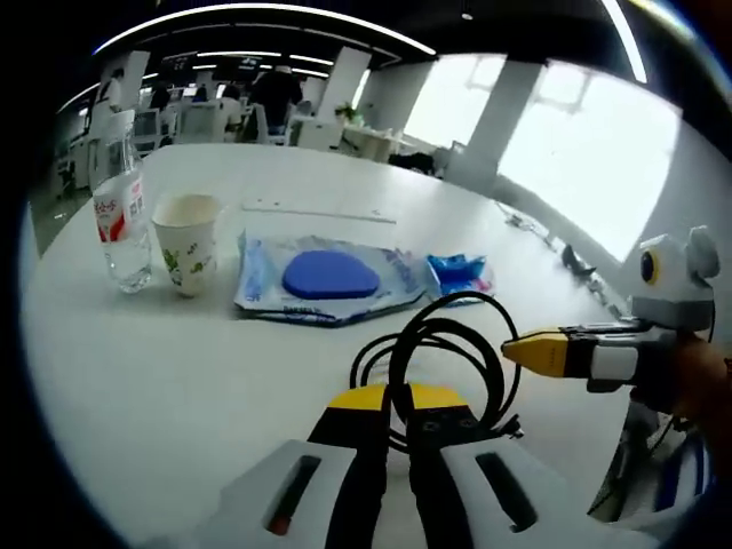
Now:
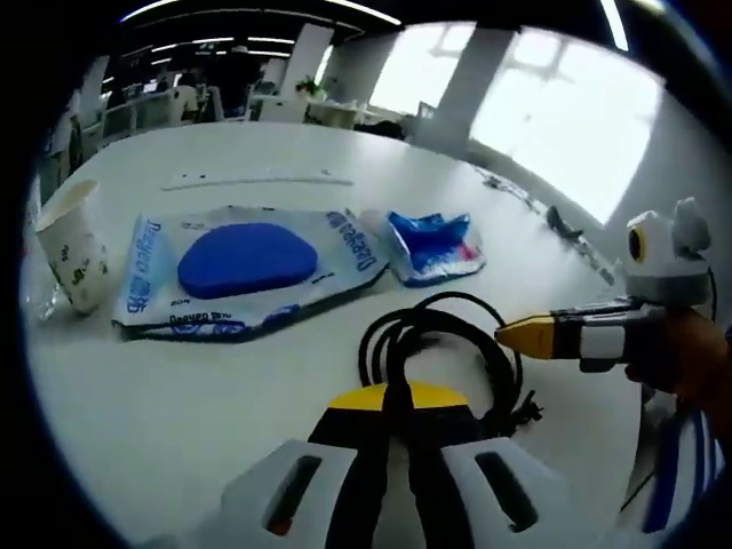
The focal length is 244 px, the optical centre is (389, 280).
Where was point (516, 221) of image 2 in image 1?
[533, 258]
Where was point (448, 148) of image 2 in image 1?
[477, 183]
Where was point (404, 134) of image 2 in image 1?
[436, 167]
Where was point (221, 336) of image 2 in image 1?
[321, 323]
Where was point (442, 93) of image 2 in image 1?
[473, 127]
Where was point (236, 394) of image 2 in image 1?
[330, 357]
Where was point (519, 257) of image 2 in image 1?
[526, 291]
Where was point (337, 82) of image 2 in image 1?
[373, 108]
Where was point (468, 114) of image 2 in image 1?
[497, 149]
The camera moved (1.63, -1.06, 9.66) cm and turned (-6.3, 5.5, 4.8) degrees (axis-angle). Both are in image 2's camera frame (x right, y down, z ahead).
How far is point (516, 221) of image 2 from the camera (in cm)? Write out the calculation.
Same point in image 1: (533, 258)
Lens distortion: too large to triangulate
Estimated depth ≈ 56.7 cm
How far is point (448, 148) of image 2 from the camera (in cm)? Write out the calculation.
Same point in image 1: (477, 183)
Lens distortion: too large to triangulate
Estimated depth ≈ 129.5 cm
